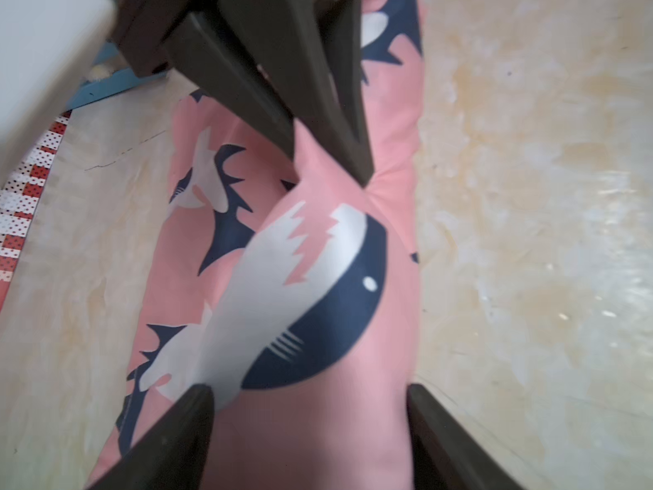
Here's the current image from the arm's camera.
**Question:** closest to cam between the spot at pixel (156, 142) and the spot at pixel (145, 340)? Answer in a sentence.
**Answer:** The nearer to the camera, of the spot at pixel (156, 142) and the spot at pixel (145, 340), is the spot at pixel (145, 340).

**Question:** From this vantage point, how far off is the spot at pixel (107, 353)? No need to be exact. Answer in a sentence.
**Answer:** The camera sees the spot at pixel (107, 353) at a depth of 8 inches.

**Question:** Can you tell how far the spot at pixel (232, 100) is from the camera? No need to be exact. Answer in a sentence.
**Answer:** From where the picture was taken, the spot at pixel (232, 100) is about 4 inches away.

